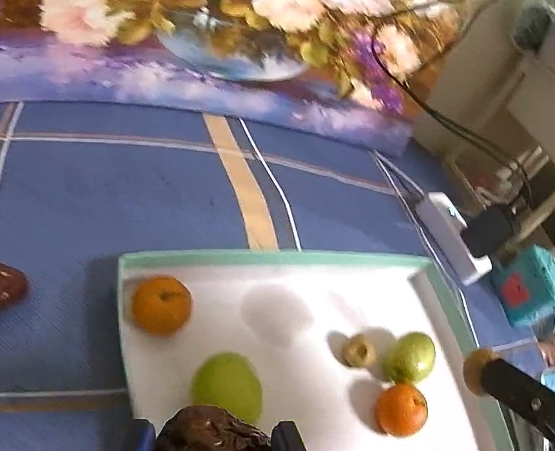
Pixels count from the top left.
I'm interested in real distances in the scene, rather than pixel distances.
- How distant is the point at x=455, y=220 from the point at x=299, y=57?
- 0.263 meters
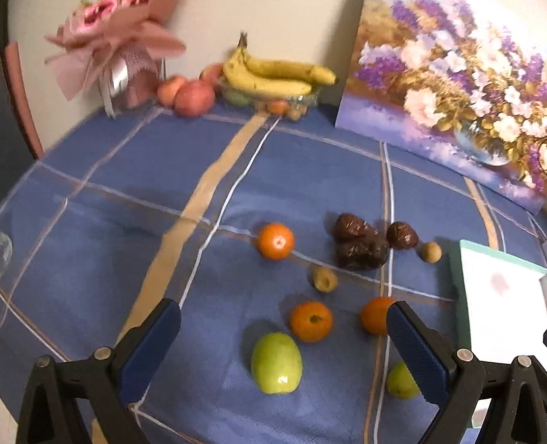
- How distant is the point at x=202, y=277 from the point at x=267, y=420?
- 0.143 meters
